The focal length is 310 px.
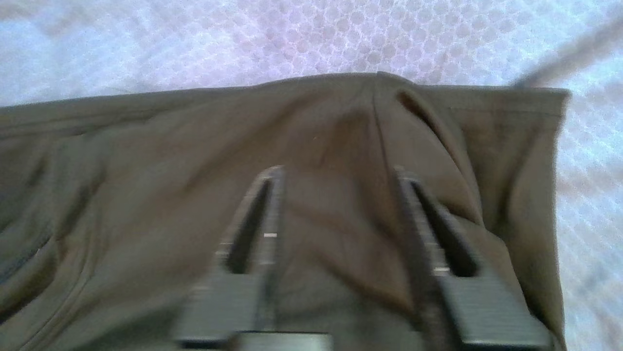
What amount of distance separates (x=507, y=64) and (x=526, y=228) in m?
0.08

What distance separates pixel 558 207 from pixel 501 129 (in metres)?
0.05

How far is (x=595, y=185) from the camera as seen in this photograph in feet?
0.52

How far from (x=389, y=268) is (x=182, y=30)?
0.18 m

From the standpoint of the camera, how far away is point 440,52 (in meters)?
0.16

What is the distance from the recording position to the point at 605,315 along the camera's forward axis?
0.519 ft

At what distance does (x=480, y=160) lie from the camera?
157 mm

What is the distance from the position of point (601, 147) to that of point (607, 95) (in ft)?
0.08

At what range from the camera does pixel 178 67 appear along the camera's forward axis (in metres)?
0.19

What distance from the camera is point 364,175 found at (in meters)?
0.16

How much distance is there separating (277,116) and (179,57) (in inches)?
3.11

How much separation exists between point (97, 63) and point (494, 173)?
25.0cm

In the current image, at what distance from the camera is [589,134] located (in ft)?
0.51

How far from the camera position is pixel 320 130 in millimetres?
167

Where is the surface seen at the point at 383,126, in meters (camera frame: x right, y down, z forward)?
(0.036, -0.026, 0.158)

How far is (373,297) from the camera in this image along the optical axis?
15.9 centimetres

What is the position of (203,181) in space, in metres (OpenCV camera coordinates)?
(-0.064, 0.003, 0.182)

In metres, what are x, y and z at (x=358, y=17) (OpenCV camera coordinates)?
(0.024, -0.084, 0.165)
